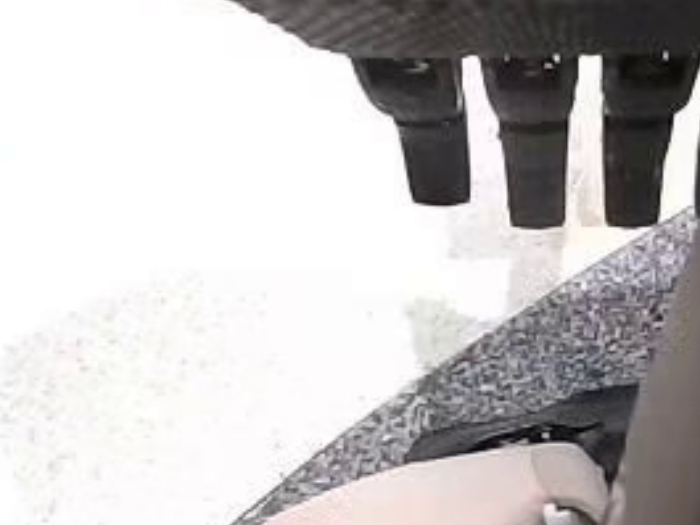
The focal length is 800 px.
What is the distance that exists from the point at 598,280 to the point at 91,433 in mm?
289

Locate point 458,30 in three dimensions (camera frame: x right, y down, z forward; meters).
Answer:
(0.011, -0.023, 0.079)

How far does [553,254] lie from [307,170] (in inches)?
5.93

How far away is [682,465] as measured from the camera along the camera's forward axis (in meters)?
0.069

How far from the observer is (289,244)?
0.481m

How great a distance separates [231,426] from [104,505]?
0.076 metres

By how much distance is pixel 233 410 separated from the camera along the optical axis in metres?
0.474

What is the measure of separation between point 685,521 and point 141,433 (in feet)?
1.442

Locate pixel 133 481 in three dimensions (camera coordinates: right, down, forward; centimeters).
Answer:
(-11.1, 11.9, 47.9)

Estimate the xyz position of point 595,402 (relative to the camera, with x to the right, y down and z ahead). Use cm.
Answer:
(13.0, 7.6, 41.2)

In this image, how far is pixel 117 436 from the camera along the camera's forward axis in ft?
1.583

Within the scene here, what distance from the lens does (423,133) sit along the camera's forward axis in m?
0.151

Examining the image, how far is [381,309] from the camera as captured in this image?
46.6cm

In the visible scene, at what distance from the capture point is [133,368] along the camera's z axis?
0.486m

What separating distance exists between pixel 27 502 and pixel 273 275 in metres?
0.173

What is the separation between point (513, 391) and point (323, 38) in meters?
0.374

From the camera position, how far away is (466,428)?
1.413 feet

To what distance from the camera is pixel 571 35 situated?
0.075m
